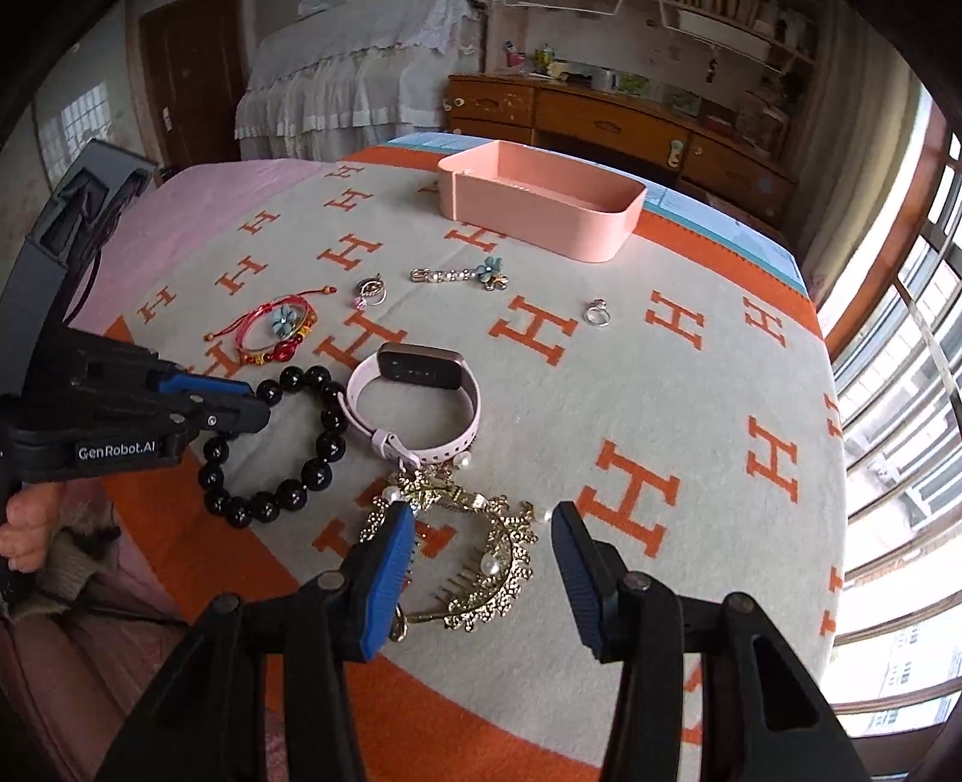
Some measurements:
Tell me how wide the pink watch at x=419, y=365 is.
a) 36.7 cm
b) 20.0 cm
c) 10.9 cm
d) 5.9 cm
d
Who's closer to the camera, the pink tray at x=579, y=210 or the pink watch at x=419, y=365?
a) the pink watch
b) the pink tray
a
